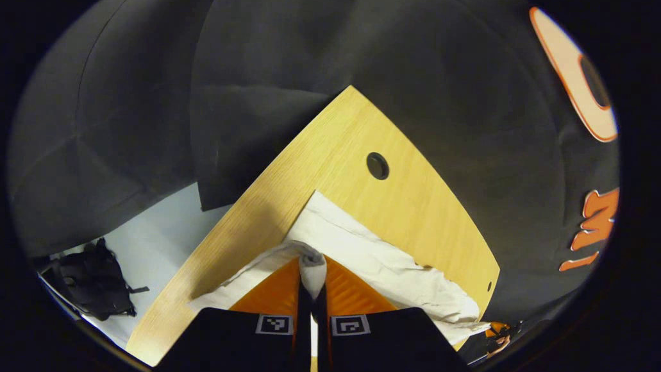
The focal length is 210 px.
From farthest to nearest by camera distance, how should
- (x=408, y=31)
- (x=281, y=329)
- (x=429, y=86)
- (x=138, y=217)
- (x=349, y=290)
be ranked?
(x=138, y=217) > (x=429, y=86) > (x=408, y=31) > (x=349, y=290) > (x=281, y=329)

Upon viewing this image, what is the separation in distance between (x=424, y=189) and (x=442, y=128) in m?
0.16

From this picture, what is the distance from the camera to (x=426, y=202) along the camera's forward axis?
0.44m

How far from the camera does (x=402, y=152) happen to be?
0.45m

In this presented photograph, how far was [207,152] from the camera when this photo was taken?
1.505 ft

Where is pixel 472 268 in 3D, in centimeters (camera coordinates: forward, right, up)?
(49.9, 46.9, -30.8)

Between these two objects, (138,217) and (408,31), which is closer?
(408,31)

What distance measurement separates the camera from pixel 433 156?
0.47 m

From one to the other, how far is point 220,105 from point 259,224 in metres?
0.30

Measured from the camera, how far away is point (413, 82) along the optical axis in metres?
0.33

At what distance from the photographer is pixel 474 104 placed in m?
0.30

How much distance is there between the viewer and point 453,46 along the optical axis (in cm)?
22.1

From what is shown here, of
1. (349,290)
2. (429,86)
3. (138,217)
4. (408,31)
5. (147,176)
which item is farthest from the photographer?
(138,217)

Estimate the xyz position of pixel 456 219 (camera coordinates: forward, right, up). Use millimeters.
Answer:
(499, 358, -110)

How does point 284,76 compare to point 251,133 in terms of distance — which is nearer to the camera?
point 284,76

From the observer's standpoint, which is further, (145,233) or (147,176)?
(145,233)

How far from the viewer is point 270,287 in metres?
0.09

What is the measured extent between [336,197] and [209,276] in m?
0.22

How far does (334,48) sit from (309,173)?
0.27 m

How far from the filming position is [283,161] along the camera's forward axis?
11.27 inches

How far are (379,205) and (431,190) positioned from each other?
19.9 cm

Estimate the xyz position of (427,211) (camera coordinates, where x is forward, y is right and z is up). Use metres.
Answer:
(0.432, 0.224, -0.068)

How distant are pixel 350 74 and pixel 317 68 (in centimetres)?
7.6
